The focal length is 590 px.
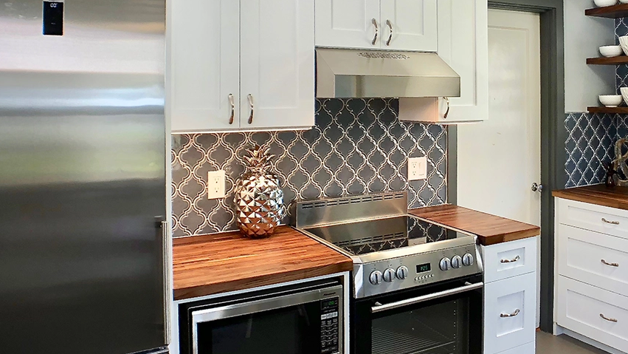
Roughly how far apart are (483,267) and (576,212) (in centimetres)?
126

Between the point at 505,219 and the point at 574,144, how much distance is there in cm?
122

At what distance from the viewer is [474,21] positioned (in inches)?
110

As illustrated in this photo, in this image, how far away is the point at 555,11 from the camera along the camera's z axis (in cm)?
347

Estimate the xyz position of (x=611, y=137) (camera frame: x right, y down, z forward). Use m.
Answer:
(2.01, -0.27, 3.77)

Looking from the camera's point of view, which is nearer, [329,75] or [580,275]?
[329,75]

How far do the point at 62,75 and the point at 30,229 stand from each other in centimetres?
41

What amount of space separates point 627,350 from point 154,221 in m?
2.75

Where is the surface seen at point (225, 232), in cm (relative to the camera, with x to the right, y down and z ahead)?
(-38, 24, 267)

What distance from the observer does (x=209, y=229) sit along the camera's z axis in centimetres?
265

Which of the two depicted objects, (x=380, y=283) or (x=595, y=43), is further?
(x=595, y=43)

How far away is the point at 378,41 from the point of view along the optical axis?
8.42 ft

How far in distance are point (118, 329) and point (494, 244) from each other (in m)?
1.51

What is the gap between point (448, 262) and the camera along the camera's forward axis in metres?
2.35

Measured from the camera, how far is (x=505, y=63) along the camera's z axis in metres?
3.50

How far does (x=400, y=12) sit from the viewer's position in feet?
8.57

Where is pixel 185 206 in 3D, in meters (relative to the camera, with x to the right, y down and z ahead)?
(-0.54, 0.12, 2.59)

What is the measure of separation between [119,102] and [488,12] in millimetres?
2457

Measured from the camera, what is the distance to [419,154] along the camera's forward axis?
307 cm

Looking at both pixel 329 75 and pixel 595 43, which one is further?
pixel 595 43

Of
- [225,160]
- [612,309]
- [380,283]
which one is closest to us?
[380,283]

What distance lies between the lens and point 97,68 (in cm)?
168

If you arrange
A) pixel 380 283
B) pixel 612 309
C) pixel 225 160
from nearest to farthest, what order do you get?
1. pixel 380 283
2. pixel 225 160
3. pixel 612 309
